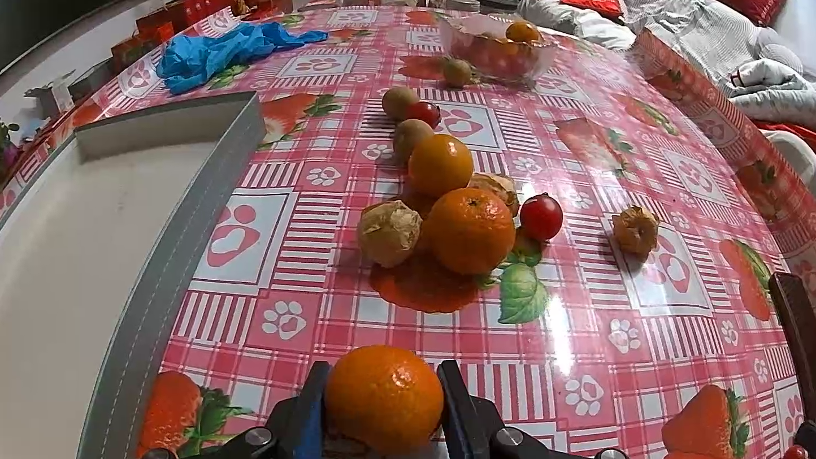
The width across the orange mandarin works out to 0.036 m.
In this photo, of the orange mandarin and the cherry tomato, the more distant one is the cherry tomato.
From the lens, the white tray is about 0.143 m away.
